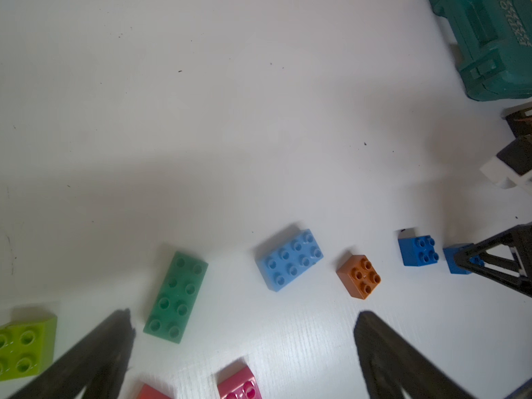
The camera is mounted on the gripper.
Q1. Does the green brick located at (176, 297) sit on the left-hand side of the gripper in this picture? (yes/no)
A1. yes

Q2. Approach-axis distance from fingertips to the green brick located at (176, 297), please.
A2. about 72 mm

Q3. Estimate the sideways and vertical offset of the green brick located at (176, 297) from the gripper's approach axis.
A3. left by 57 mm, then down by 72 mm

